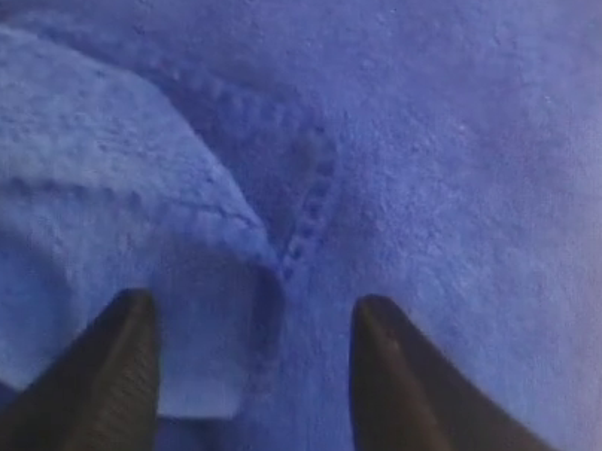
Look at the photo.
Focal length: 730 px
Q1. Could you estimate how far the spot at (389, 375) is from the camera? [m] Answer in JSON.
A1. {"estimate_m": 0.094}

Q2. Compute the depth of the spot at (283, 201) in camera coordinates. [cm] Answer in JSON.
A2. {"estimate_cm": 15.6}

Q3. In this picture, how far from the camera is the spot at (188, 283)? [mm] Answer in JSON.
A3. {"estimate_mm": 135}

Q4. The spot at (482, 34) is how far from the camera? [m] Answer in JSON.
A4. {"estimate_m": 0.150}

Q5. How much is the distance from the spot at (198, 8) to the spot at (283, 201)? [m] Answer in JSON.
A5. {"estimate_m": 0.046}

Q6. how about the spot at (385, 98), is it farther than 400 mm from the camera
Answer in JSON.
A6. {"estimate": false}

